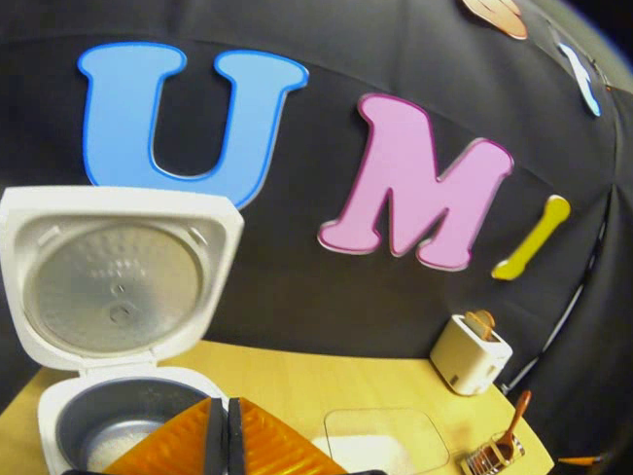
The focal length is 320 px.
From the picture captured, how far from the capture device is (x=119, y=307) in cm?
27.1

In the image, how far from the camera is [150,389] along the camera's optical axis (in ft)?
0.998

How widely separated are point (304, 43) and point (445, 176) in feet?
1.110

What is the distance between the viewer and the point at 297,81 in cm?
40.5

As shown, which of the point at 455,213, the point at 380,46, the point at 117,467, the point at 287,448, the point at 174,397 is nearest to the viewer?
the point at 117,467

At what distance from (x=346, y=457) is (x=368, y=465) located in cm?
4.4

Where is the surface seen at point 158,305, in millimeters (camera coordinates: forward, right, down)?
(306, -174, 86)

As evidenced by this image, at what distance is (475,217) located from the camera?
582 mm

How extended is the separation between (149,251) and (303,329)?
1.486 ft

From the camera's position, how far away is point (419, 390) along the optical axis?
0.673m

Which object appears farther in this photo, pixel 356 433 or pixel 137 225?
pixel 356 433

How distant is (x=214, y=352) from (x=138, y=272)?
0.420 meters

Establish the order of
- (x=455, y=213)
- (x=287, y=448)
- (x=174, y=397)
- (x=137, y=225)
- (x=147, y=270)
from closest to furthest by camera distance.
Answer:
(x=287, y=448)
(x=137, y=225)
(x=147, y=270)
(x=174, y=397)
(x=455, y=213)

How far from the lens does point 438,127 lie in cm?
48.3

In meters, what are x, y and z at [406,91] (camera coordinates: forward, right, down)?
(0.446, 0.164, -0.264)

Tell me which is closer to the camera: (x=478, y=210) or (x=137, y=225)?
(x=137, y=225)

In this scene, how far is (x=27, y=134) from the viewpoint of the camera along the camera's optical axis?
1.033 ft

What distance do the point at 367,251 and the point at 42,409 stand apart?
22.07 inches

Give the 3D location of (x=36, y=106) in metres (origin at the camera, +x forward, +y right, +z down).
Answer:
(0.301, -0.410, -0.259)

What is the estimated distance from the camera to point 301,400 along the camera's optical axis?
541 millimetres

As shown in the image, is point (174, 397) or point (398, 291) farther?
point (398, 291)

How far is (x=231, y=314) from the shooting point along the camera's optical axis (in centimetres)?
58.9

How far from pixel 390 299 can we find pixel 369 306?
5.0 cm
